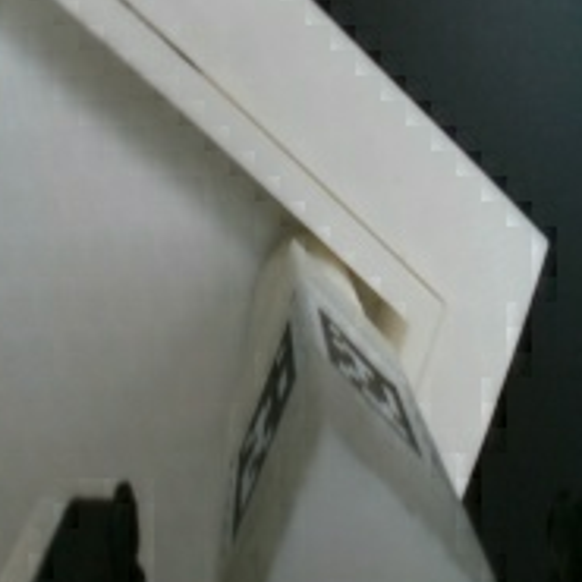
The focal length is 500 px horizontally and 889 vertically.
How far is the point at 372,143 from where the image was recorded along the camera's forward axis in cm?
11.9

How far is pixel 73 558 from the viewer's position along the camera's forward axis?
0.242 ft

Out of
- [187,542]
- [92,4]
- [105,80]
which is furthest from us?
[187,542]

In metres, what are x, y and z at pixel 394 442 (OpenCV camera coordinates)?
(0.017, 0.014, 0.081)

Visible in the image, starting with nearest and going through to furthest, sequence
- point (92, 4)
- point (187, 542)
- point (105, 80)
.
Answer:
point (92, 4)
point (105, 80)
point (187, 542)

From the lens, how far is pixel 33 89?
0.141 m

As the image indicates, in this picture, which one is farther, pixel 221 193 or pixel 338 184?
pixel 221 193

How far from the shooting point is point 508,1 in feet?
0.478

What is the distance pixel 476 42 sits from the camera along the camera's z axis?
5.78 inches

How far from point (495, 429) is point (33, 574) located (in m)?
0.140

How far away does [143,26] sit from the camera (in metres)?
0.114

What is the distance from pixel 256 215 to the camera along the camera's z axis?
148mm

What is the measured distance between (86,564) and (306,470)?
0.033 m

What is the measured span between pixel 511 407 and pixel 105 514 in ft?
0.436

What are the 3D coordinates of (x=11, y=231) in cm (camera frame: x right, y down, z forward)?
(-8.0, -1.0, 14.6)

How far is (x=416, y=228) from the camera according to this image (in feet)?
0.404

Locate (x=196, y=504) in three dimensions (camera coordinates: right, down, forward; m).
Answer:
(-0.030, 0.038, 0.160)

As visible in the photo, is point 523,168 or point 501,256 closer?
point 501,256

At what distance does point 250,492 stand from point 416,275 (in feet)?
0.193

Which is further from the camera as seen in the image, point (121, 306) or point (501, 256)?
point (121, 306)

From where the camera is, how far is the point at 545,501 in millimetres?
170

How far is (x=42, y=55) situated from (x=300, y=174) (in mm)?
77

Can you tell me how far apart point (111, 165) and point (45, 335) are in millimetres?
35
